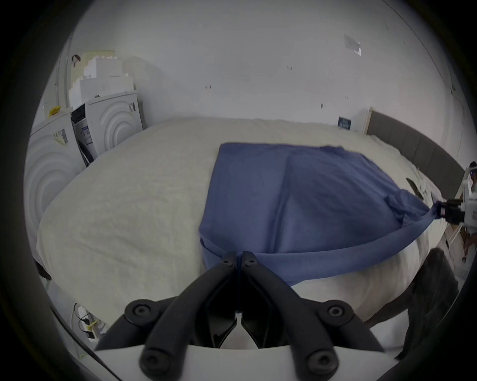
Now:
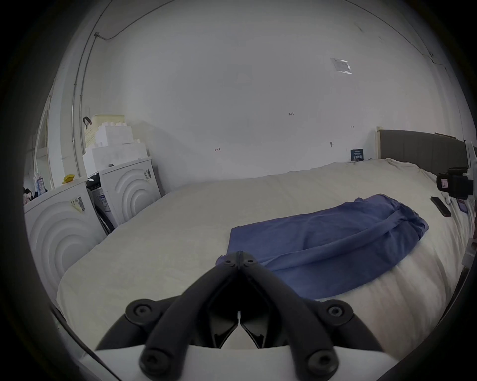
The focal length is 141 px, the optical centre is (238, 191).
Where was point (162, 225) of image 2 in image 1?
[148, 147]
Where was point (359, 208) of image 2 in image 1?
[339, 153]
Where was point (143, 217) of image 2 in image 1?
[126, 144]
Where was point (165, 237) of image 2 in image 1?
[152, 154]
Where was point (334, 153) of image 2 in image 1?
[323, 115]
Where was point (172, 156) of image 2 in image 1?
[160, 90]
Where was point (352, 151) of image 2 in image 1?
[340, 118]
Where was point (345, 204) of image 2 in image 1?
[327, 147]
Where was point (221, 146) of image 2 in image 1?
[213, 84]
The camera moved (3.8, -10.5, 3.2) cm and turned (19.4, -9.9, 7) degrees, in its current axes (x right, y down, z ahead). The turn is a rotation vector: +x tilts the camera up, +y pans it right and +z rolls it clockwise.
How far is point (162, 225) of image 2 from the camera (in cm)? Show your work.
Match in image 1: (148, 147)
Lens distortion: too large to triangulate
Estimated depth ≈ 52.4 cm
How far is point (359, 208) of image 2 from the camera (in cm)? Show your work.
Match in image 1: (339, 153)
Lens distortion: too large to triangulate
Estimated depth ≈ 35.5 cm
